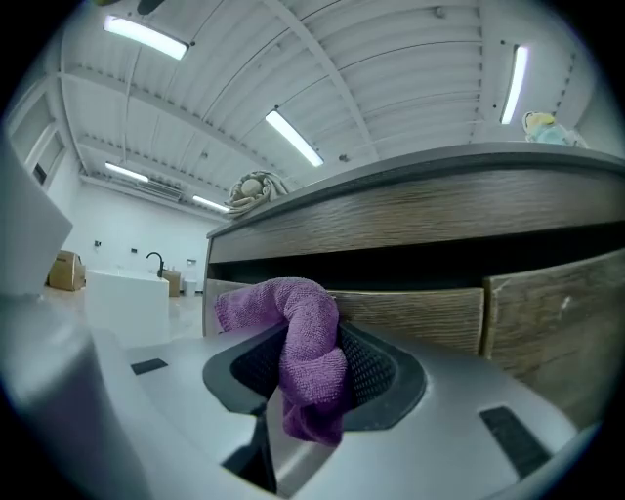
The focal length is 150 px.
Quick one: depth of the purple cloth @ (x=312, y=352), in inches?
3.1 in

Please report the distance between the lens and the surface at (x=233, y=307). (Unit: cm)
10.6 cm

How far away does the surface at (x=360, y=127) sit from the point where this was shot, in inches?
65.7 in

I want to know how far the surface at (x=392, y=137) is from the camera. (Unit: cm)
181.0 cm

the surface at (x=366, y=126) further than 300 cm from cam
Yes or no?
no

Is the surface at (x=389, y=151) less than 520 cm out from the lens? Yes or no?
yes

